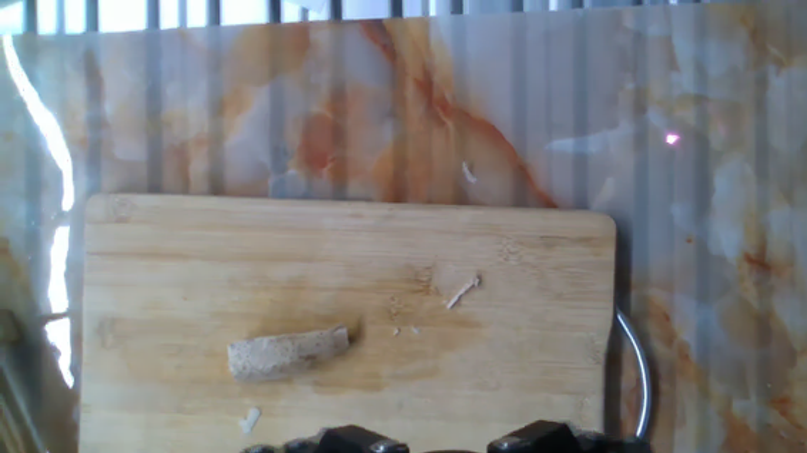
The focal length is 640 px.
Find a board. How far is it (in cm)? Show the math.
Position in the image: (217, 271)
Edges: (83, 352), (602, 365)
Span in pixels = √((602 − 83)² + (365 − 352)²) = 519 px
Real span ≈ 32.9 cm
Distance from the camera = focal length × real span / span in pixels = 640 × 32.9 / 519 = 40.6 cm
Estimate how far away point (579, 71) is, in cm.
42.8
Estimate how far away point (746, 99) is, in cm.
42.8
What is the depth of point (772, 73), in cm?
42.9
